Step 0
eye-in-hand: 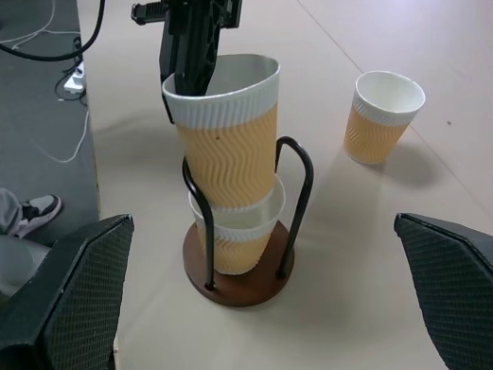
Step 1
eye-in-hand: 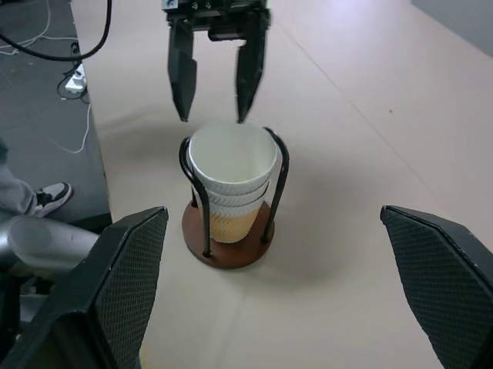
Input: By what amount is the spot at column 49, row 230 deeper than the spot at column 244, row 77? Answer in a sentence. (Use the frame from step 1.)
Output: The spot at column 49, row 230 sits 19.7 cm further back.
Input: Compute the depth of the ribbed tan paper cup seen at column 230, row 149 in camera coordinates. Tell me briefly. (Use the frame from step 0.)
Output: 21.7 cm, roughly.
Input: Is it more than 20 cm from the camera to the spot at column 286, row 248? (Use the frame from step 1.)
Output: yes
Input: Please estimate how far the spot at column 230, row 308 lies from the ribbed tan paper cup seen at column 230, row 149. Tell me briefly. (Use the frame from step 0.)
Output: Around 16.1 cm, point to point.
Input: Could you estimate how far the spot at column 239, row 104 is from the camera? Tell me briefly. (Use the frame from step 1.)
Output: 22.2 cm, roughly.
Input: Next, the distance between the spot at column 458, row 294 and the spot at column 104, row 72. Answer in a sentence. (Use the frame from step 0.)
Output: They're about 53.6 cm apart.
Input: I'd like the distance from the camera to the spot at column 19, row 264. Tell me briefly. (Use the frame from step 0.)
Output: Somewhere near 41.2 cm.
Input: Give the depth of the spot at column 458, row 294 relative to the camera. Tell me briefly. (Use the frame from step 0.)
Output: Looks like 7.8 cm.
